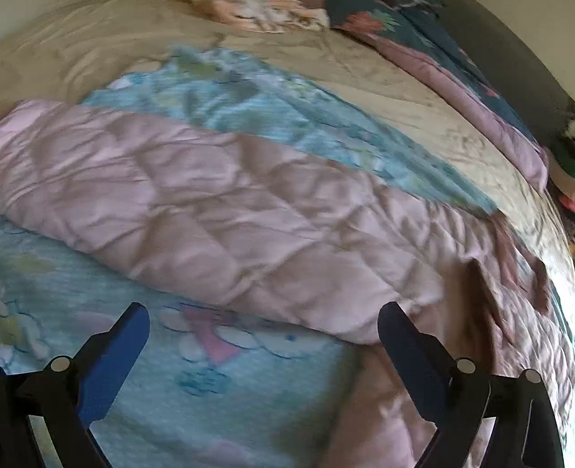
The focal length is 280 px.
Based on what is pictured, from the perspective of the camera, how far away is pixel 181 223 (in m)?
0.175

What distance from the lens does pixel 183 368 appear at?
0.147 meters

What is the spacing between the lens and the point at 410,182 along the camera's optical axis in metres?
0.361

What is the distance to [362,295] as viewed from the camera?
0.193m

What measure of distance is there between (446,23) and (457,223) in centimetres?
165.0

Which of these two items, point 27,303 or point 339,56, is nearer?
point 27,303

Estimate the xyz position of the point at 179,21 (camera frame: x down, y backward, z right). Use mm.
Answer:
(-492, -476, -236)

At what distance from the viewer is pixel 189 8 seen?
1.771ft

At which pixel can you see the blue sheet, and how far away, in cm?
[217, 395], 14.7 cm

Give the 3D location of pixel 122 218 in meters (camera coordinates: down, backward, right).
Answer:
(-0.010, -0.163, -0.108)

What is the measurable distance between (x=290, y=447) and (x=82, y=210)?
0.209 metres

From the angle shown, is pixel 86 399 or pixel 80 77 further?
pixel 80 77

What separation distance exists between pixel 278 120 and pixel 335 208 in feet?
0.498

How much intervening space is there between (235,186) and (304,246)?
7.1 centimetres

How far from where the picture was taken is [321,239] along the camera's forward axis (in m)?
0.211

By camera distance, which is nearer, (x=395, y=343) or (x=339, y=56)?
(x=395, y=343)

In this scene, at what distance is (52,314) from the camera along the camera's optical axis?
128mm

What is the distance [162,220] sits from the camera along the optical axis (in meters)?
0.173
